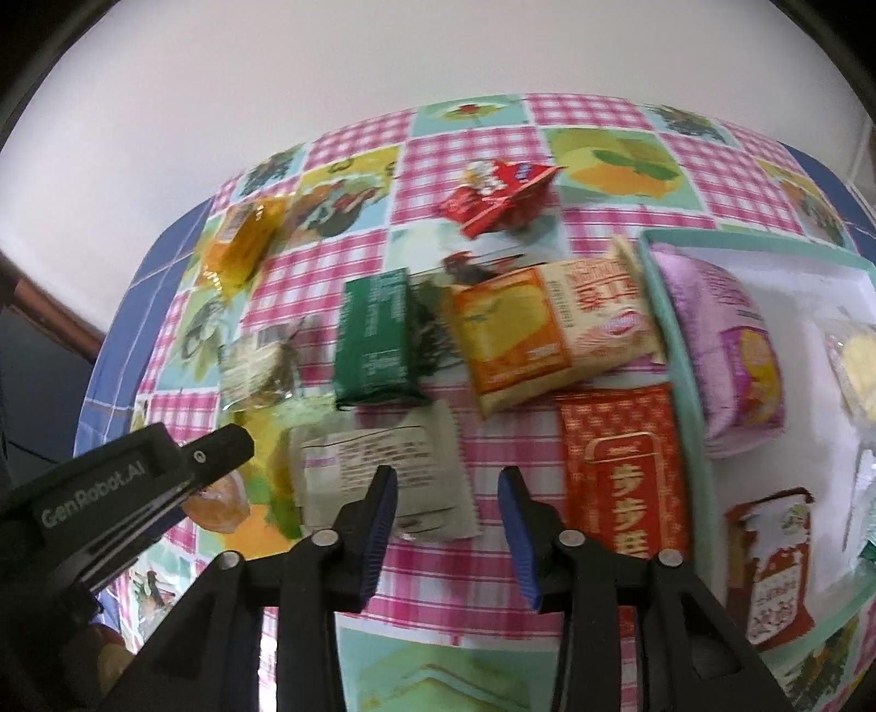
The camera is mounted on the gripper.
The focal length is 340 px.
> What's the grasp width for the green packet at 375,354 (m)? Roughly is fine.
To fit around the green packet at 375,354, the fingers should spread 0.04 metres.
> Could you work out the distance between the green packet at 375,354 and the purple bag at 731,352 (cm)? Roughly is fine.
The segment joining the green packet at 375,354 and the purple bag at 731,352 has a length of 16 centimetres.
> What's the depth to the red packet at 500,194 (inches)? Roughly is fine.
Measured from the camera, the red packet at 500,194 is 6 inches away.
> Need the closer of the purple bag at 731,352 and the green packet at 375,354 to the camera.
Depth-wise, of the purple bag at 731,352 and the green packet at 375,354, the nearer is the purple bag.
